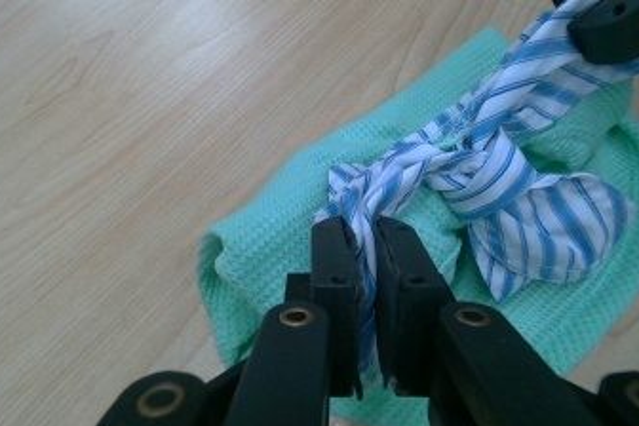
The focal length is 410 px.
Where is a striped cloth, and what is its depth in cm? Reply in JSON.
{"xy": [546, 221], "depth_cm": 11.3}
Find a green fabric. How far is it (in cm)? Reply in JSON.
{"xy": [255, 244], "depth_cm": 11.3}
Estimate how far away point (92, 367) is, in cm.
15.3
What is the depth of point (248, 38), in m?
0.22
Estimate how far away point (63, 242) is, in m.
0.18
